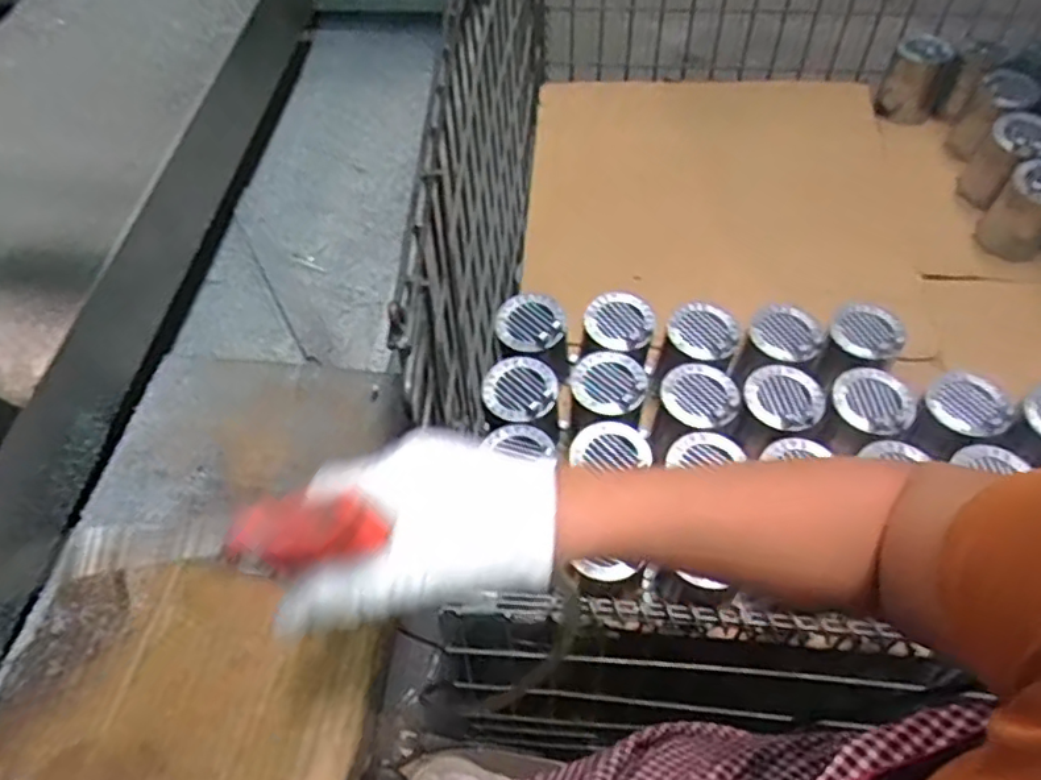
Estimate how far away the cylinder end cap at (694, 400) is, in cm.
85.3
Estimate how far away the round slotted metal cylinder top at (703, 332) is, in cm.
90.2
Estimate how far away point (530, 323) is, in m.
0.913
